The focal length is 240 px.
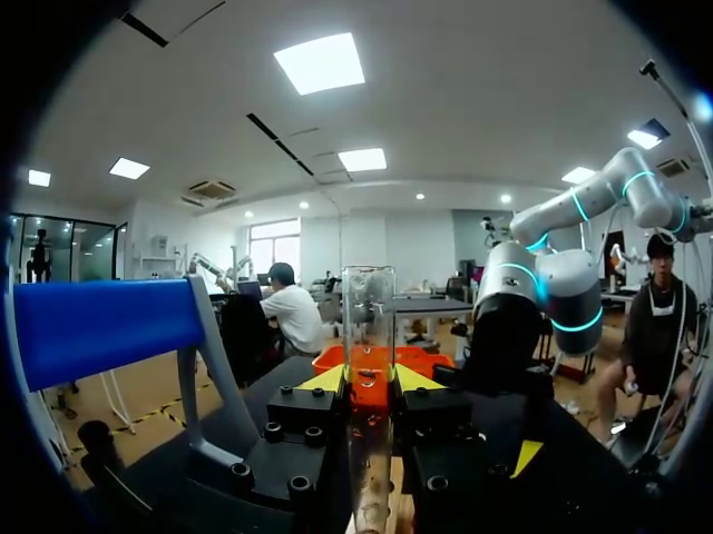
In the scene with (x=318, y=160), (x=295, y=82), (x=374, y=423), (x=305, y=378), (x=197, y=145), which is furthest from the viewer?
(x=318, y=160)

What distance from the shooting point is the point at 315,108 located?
1.821 meters

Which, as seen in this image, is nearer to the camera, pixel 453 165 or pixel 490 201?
pixel 453 165

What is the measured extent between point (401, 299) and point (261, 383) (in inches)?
79.49

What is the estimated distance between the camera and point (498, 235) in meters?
2.134

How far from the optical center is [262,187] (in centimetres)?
365.7

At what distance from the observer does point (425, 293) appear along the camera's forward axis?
3.626m

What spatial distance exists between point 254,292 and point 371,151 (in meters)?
2.222

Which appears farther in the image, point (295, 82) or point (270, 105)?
point (270, 105)

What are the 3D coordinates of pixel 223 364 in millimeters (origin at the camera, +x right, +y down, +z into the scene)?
(-153, 91, 205)

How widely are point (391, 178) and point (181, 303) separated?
397.0 cm

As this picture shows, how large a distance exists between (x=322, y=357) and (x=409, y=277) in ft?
15.749

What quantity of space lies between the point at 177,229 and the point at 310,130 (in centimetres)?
357.1

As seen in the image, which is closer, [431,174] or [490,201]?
[431,174]

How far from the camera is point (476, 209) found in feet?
16.721

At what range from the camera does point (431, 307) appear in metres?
1.852

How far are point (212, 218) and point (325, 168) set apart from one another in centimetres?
339.6

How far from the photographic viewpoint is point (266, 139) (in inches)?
87.70

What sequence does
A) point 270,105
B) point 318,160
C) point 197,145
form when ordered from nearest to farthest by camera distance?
1. point 270,105
2. point 197,145
3. point 318,160

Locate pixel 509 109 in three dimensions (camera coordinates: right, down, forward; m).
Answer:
(1.441, -1.730, 1.620)

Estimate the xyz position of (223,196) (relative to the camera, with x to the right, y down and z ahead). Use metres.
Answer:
(-2.679, -1.529, 3.593)

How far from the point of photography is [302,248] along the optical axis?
547.4 cm

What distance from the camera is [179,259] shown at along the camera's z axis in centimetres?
363.1
